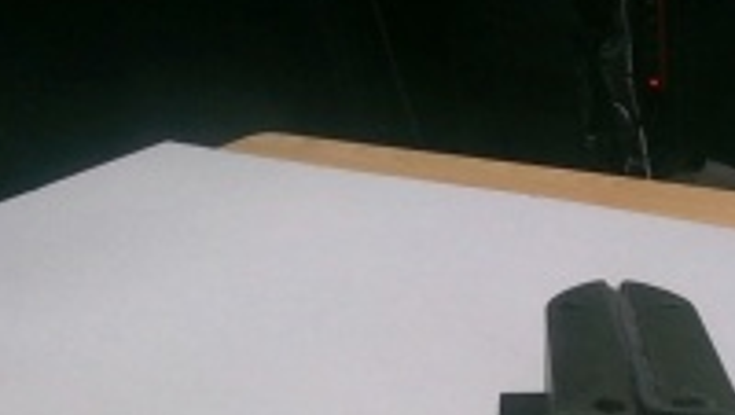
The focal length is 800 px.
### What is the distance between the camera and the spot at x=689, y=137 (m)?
2.124 m from the camera.

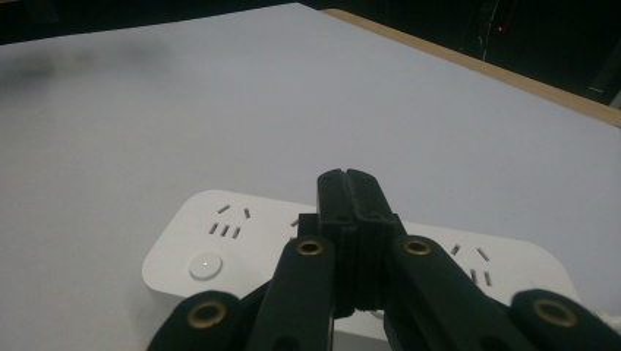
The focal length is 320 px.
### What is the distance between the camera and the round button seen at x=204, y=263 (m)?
0.152 m from the camera.

